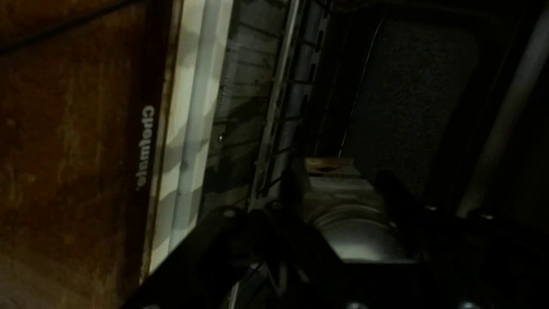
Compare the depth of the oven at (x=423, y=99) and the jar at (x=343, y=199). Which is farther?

The oven sits farther back.

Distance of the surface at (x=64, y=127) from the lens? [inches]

That's 5.3 inches.

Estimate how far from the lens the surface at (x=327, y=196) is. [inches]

Approximately 5.6 inches.

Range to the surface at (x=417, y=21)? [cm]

I'd say 31.4 centimeters.

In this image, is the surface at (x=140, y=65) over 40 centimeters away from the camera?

no

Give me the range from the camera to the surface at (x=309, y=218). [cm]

That's 13.6 centimeters.

